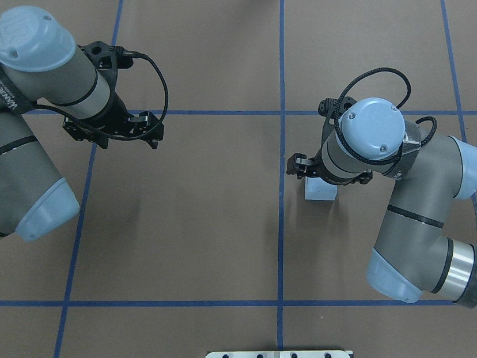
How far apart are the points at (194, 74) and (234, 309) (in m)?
0.52
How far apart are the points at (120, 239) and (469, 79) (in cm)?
83.4
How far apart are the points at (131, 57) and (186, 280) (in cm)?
41.6
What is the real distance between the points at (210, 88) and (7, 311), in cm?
58.6
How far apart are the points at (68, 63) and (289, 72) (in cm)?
53.7
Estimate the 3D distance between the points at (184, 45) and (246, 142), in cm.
29.9
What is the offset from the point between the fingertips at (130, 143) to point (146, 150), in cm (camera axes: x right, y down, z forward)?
-1.4, 1.1, 11.9
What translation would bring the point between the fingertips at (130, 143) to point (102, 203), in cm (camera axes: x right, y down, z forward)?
-8.9, 12.0, 8.2
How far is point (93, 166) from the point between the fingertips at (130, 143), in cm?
17.1
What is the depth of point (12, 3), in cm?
98.7
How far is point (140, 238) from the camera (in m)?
0.80
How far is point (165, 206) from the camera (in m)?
0.82
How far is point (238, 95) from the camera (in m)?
0.91
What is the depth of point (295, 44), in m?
0.97
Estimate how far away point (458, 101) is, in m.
0.92
